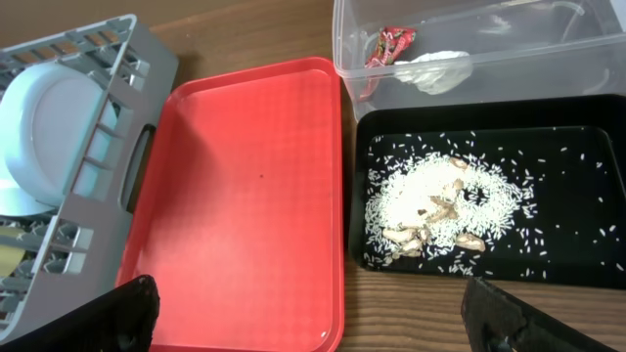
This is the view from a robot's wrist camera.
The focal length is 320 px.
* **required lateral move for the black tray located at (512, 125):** Right.
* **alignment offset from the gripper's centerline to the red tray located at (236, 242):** Left 0.094m, then down 0.172m.
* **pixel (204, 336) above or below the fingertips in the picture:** Below.
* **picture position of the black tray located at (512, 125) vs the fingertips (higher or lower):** Higher.
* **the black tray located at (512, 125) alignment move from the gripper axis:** Right 0.227m, then down 0.026m.
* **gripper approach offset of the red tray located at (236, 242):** 0.255m.
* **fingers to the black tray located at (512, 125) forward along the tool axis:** 0.277m.
